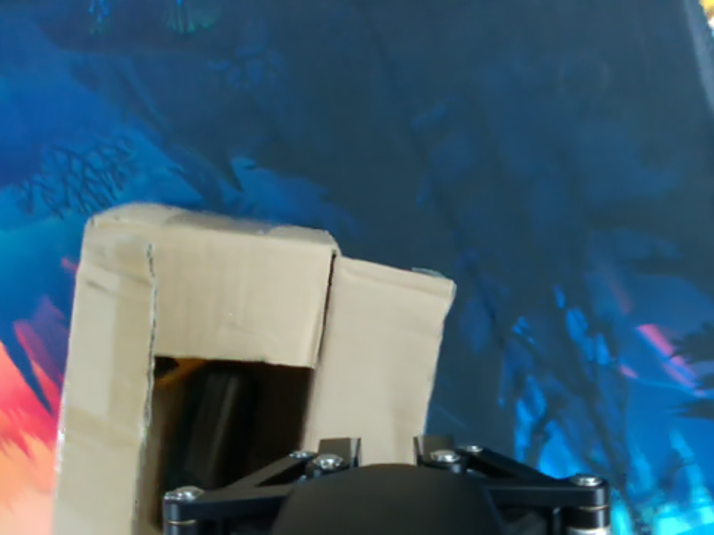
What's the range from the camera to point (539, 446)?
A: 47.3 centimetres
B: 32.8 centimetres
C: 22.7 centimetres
A
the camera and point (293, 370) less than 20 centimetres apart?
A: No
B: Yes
A
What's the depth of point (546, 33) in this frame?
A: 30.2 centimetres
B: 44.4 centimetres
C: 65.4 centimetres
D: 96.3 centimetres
B
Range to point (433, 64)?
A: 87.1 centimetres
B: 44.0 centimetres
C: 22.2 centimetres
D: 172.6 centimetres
B
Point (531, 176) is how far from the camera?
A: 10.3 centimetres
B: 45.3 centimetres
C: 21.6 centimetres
B
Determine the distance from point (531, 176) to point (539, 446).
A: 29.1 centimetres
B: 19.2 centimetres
B
